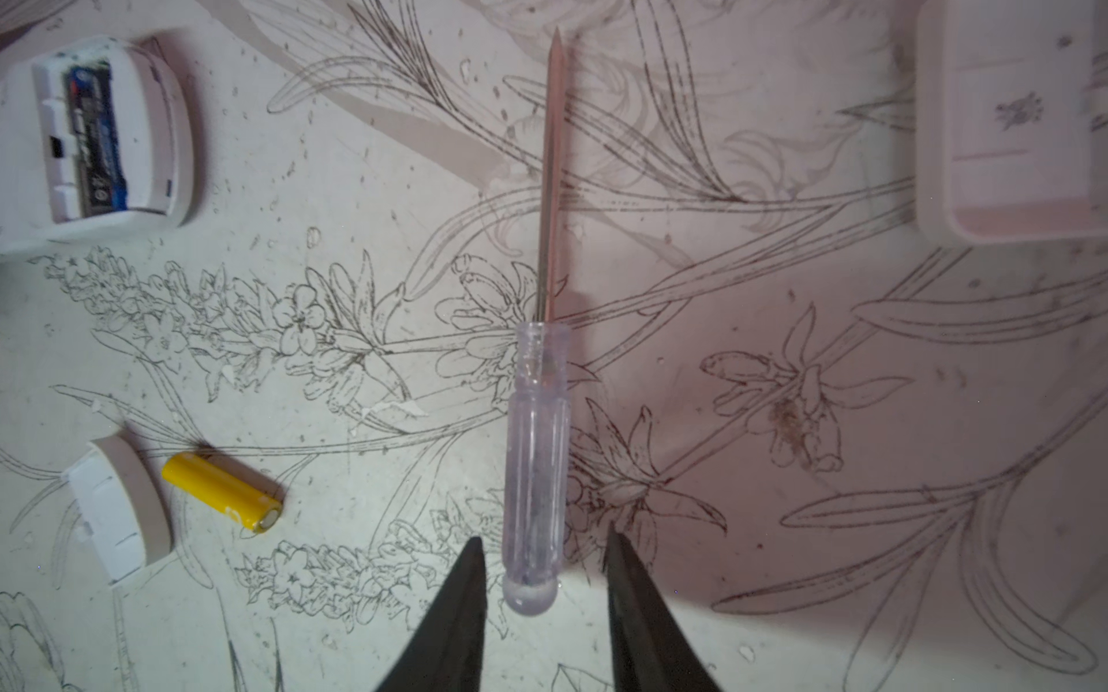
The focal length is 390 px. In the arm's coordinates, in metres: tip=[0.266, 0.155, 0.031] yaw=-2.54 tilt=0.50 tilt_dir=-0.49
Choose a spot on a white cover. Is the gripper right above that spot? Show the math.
White cover: at (119, 510)
Spot straight below the gripper: (556, 519)
Gap right in the image ≈ -0.175 m
Gap up in the image ≈ -0.015 m (measured parallel to the ground, though from here the point appears above the landing spot)
Image right, in the arm's axes = (cos(yaw), sin(yaw)) = (cos(-2.54), sin(-2.54)) = (-0.824, -0.566)
Image up, in the arm's axes = (-sin(yaw), cos(yaw)) = (0.566, -0.824)
Move = gap right · image right + gap up · image up = -0.175 · (-0.824, -0.566) + (-0.015) · (0.566, -0.824) = (0.136, 0.111) m
Target = tip + move = (0.266, 0.155) + (0.136, 0.111) = (0.402, 0.266) m
Length of the move = √(0.136² + 0.111²) = 0.176 m
Lined up (within 0.02 m)? 0.176 ≥ 0.02, so no
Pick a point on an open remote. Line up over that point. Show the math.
Open remote: at (161, 119)
Spot straight below the gripper: (556, 519)
Gap right in the image ≈ -0.127 m
Gap up in the image ≈ 0.116 m
Image right, in the arm's axes = (cos(yaw), sin(yaw)) = (cos(-2.54), sin(-2.54)) = (-0.824, -0.566)
Image up, in the arm's axes = (-sin(yaw), cos(yaw)) = (0.566, -0.824)
Move = gap right · image right + gap up · image up = -0.127 · (-0.824, -0.566) + 0.116 · (0.566, -0.824) = (0.170, -0.024) m
Target = tip + move = (0.266, 0.155) + (0.170, -0.024) = (0.436, 0.131) m
Length of the move = √(0.170² + (-0.024)²) = 0.172 m
Lined up to begin with (within 0.02 m)? 0.172 ≥ 0.02, so no
